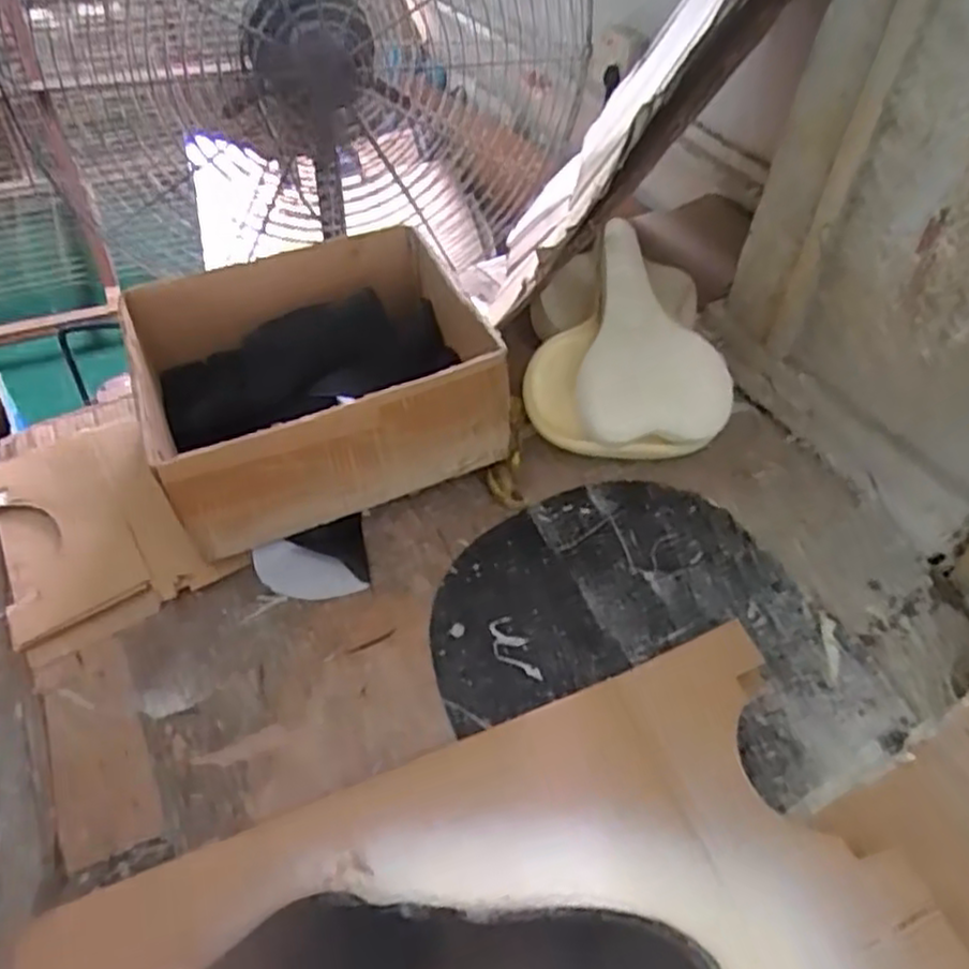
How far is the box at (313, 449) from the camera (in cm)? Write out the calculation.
Edge pixels: (141, 432), (505, 346)
Physical size ≈ 37.0 cm
Size in pixels = √((505 - 141)² + (432 - 346)²) = 374 px
Focal length ≈ 780 px
Distance from the camera = focal length × physical size / size in pixels = 780 × 37.0 / 374 = 77.2 cm
